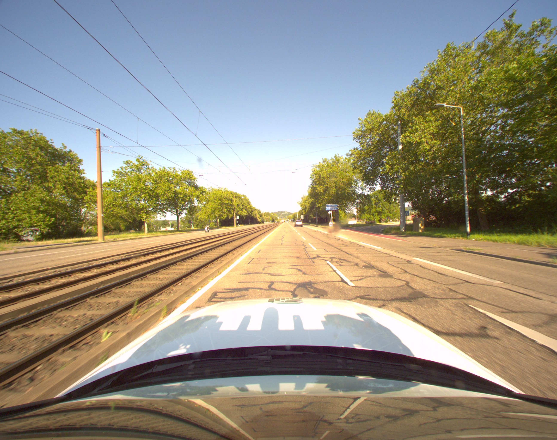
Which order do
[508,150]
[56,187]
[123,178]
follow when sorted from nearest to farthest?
[508,150], [56,187], [123,178]

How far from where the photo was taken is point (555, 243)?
8.84 m

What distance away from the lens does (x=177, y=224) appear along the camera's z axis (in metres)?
45.3

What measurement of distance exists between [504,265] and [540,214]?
14.7 m

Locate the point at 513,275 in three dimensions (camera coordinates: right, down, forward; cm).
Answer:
(605, 147, 546)

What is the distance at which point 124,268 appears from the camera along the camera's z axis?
7.85m

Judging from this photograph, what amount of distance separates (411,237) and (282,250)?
1208 cm

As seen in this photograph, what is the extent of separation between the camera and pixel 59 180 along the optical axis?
93.8 ft

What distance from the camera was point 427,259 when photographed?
25.6 feet

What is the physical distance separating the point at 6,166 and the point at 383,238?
4653cm

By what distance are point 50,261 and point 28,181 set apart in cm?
3412

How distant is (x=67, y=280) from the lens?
22.0 feet

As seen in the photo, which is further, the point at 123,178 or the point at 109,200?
the point at 123,178

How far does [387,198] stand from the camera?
32.8 m

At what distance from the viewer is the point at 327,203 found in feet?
166

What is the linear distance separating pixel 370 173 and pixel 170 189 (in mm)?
32067

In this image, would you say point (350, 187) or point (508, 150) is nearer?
point (508, 150)

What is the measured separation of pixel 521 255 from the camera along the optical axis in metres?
7.54

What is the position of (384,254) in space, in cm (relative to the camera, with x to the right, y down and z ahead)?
(449, 152, 913)

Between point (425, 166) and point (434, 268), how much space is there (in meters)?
20.1

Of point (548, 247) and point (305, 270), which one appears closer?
point (305, 270)

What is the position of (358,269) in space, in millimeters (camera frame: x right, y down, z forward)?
(2346, 1566, 6454)

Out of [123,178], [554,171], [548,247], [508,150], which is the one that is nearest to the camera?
[548,247]
